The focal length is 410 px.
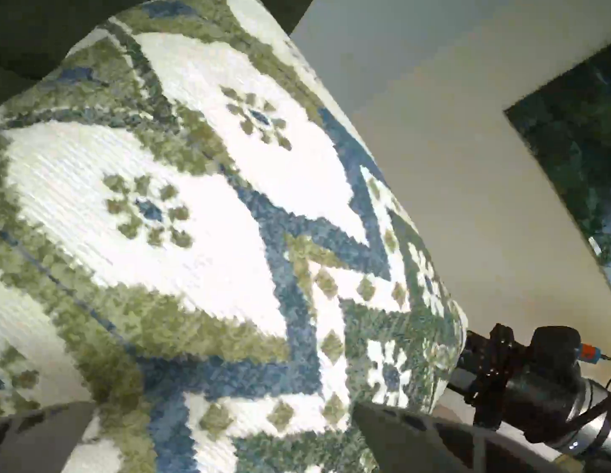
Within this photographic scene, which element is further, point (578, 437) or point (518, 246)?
point (518, 246)

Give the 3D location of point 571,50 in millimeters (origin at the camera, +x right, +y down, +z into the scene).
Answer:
(920, -644, 1411)

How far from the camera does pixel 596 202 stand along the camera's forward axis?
1.31 meters

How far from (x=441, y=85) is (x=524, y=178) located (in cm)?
46.3

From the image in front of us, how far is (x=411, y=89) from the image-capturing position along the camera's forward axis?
5.500ft

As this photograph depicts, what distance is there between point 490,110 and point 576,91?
0.964 ft

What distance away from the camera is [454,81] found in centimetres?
160.1

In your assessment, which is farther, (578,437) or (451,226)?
(451,226)

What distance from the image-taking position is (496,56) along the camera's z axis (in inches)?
60.53

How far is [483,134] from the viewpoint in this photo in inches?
60.07

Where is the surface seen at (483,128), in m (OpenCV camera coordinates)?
(0.627, -0.383, 1.530)

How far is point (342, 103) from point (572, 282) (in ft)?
3.37

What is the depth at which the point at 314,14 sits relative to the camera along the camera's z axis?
1.26 meters

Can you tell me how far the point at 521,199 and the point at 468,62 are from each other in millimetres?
551

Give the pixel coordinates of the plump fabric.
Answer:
(180, 284)

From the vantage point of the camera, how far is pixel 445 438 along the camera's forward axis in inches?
3.32

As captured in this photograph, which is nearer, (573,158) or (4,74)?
(4,74)

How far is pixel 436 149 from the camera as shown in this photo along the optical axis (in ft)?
5.24
